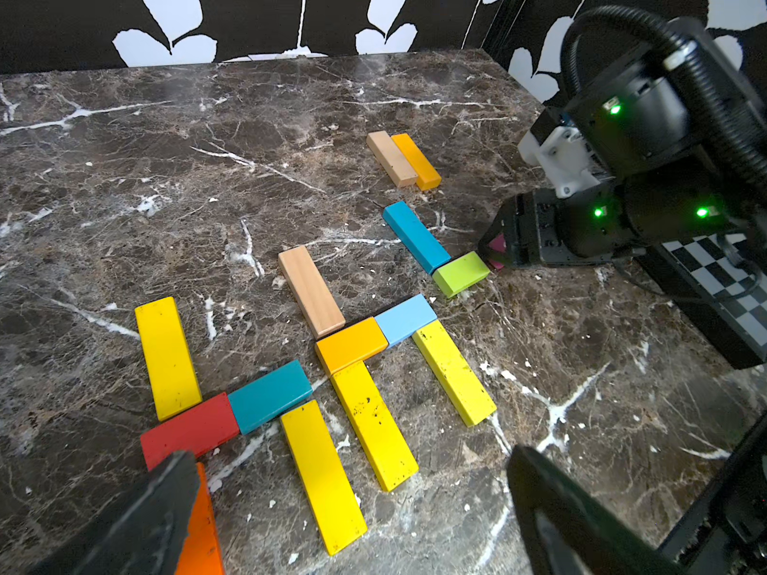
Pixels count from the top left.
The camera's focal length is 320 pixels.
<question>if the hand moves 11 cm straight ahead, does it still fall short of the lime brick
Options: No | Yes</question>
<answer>Yes</answer>
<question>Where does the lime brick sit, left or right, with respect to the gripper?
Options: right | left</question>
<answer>right</answer>
